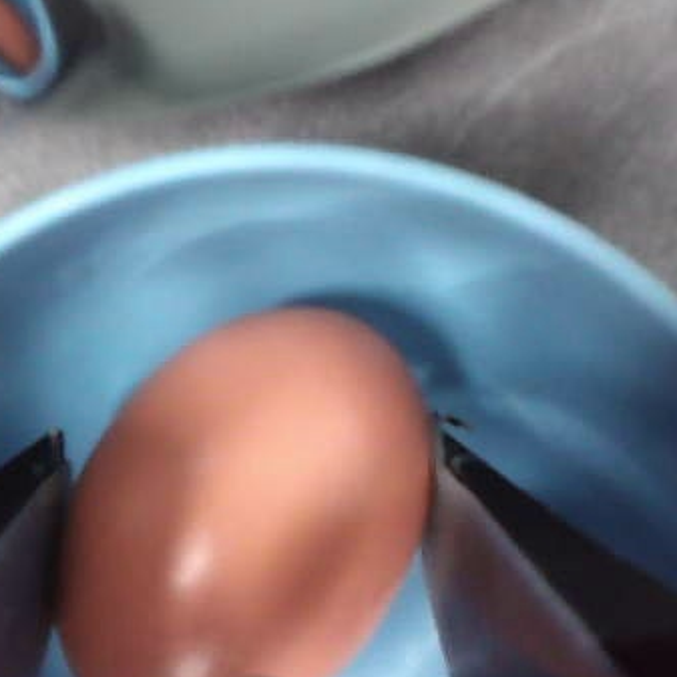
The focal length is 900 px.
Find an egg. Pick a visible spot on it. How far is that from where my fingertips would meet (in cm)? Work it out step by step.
Where the fingertips would meet: at (244, 453), depth ≈ 13.4 cm
Egg: at (246, 503), depth ≈ 10.2 cm
Forward = object depth - fingertip depth = 10.2 - 13.4 = -3.2 cm
Right of the fingertips ≈ 0.0 cm
Down from the fingertips ≈ -0.1 cm
Distance = √(forward² + right² + down²) = √((-3.2)² + 0.0² + (-0.1)²) = 3.2 cm
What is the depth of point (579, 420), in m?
0.124
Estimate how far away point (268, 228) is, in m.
0.116
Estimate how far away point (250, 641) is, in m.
0.099
